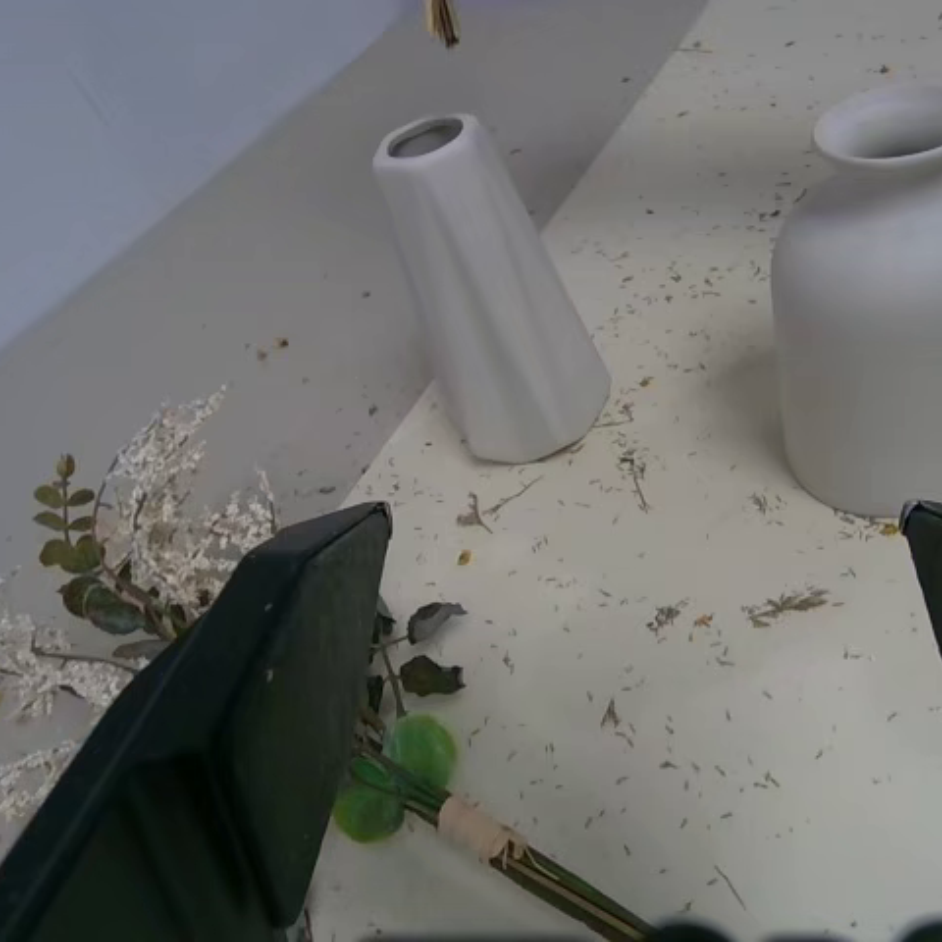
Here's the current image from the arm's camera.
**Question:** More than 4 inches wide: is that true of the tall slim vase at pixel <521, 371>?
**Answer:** no

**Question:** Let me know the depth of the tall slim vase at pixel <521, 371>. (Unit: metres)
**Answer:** That's 0.317 metres.

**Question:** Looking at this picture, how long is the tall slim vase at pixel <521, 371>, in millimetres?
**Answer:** I'd guess 143 millimetres.

